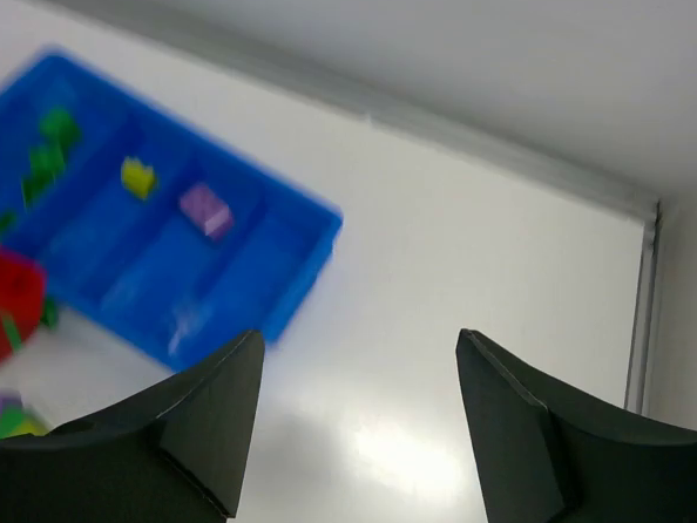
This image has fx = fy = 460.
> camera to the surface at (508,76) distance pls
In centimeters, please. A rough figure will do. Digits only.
52
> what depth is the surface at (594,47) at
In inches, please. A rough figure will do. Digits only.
18
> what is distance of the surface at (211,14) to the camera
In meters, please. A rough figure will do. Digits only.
0.58
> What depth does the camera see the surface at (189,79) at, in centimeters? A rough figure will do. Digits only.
56
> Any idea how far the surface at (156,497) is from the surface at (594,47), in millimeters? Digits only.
538
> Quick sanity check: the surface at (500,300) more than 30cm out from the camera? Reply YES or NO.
YES
